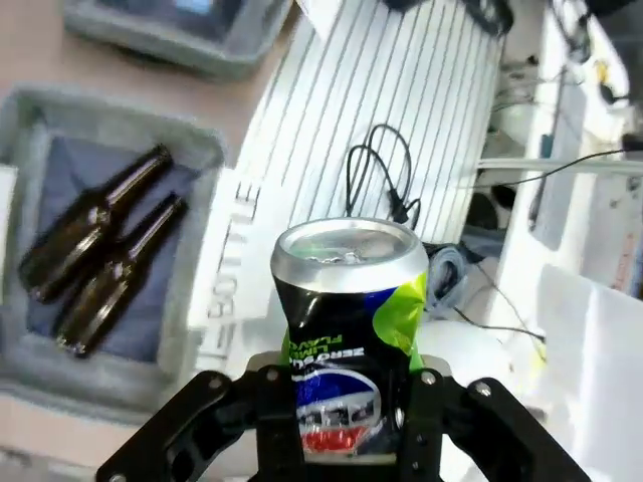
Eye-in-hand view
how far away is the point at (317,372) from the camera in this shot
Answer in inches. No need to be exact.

The depth is 4 in.

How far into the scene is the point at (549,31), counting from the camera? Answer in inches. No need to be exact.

It's about 28 in away.

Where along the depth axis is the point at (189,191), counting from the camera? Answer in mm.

It's 369 mm away.

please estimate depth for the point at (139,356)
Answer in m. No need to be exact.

Roughly 0.36 m from the viewpoint.

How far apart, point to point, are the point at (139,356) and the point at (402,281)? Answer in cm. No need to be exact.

My estimate is 36 cm.

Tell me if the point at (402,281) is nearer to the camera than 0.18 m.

yes

